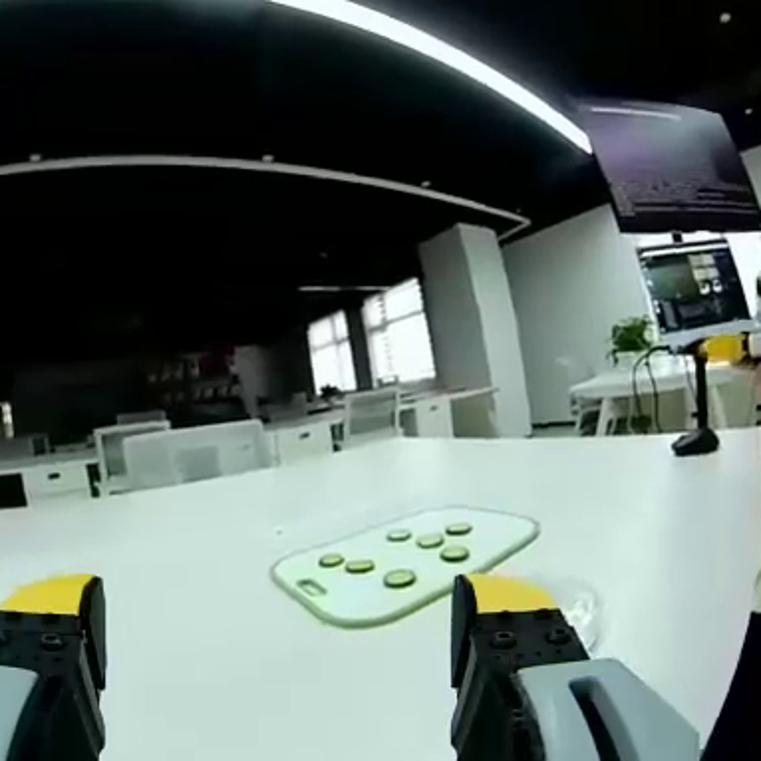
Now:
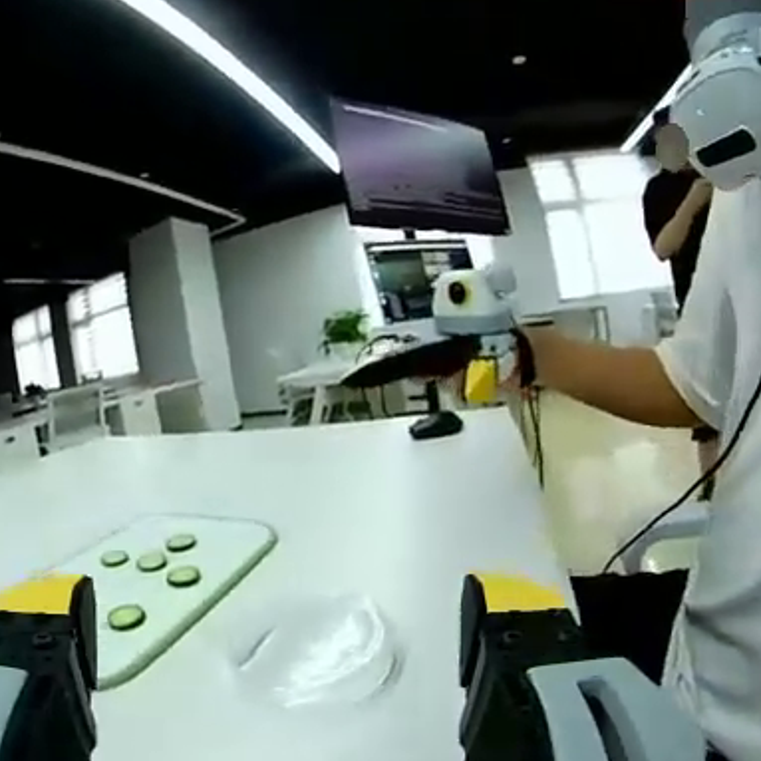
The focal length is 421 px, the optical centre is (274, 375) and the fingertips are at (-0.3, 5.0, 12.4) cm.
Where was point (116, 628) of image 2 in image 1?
[389, 586]
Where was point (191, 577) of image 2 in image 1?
[461, 554]
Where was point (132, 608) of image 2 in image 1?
[406, 573]
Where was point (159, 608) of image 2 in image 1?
[429, 575]
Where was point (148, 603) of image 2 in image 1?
[420, 570]
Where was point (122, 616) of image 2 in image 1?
[396, 577]
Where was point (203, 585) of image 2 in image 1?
[470, 561]
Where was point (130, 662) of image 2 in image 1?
[396, 609]
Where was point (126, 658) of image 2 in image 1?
[393, 606]
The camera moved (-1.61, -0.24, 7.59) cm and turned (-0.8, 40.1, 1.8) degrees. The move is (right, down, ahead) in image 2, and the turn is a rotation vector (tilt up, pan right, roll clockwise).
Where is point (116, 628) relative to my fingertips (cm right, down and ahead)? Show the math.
Match in image 1: (389, 586)
Lens distortion: too large to triangulate
Estimated depth ≈ 26.4 cm
Right of the camera ≈ -12.2 cm
Down from the camera ≈ 19.5 cm
From the fingertips = (right, down, depth) − fingertips = (-12.2, 19.5, 26.4) − (-0.3, 5.0, 12.4) = (-11.9, 14.5, 14.0) cm
Between the fingers? no
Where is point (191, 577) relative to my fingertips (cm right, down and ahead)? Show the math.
Match in image 1: (461, 554)
Lens distortion: noticeable, but triangulation still works here
Corrected for the turn = (461, 554) rotated by (0.8, -40.1, -1.8) degrees = (157, 537)
Parallax in y = 537 − 577 = -40 px
Pixels from centre = 537 − 375 = 162 px
Depth = (focal length × move down − pixels from centre × move ahead) ÷ parallax = (421 × (-0.24) − 162 × 7.59) ÷ (-40) = (-101.04 − 1229.58) ÷ (-40) = -1330.62 ÷ (-40) = 33.3 cm
Right of the camera ≈ -7.2 cm
Down from the camera ≈ 17.7 cm
From the fingertips = (right, down, depth) − fingertips = (-7.2, 17.7, 33.3) − (-0.3, 5.0, 12.4) = (-6.9, 12.7, 20.9) cm
Between the fingers? no
